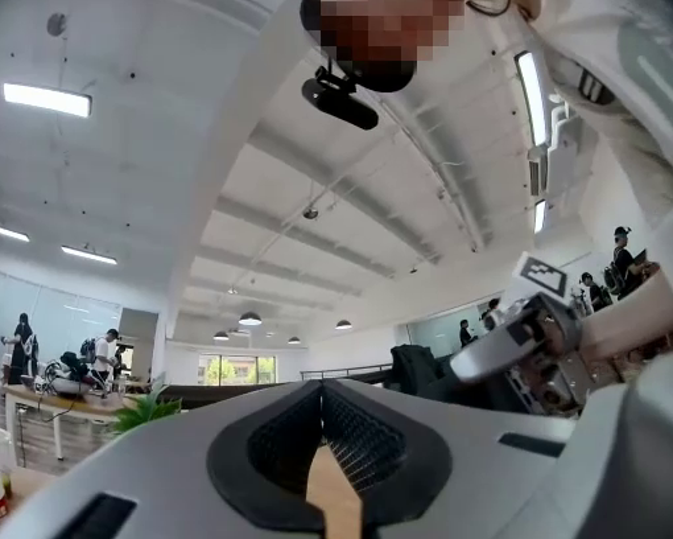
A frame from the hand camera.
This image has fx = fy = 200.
what depth is the point at (327, 268) at
[m] That's 5.80 m.
Compute the depth of the point at (264, 173) in camera coordinates. [m] Approximately 2.89 m.
what depth is the point at (448, 164) at
[m] Roughly 2.55 m.
What distance is the point at (482, 210) from the camera at, in m? Somewhere near 3.64 m.
Can you tell how far the point at (309, 112) is from the camera, in m? Maybe 2.09 m.
Estimate the true distance between the point at (327, 268) and the point at (440, 229). [m] They're about 3.15 m apart.
what is distance between the point at (309, 112) and the point at (482, 210)
[m] It's about 3.73 m.
If I'm looking through this camera, how far away is the point at (338, 197), in m? 3.23 m or so.
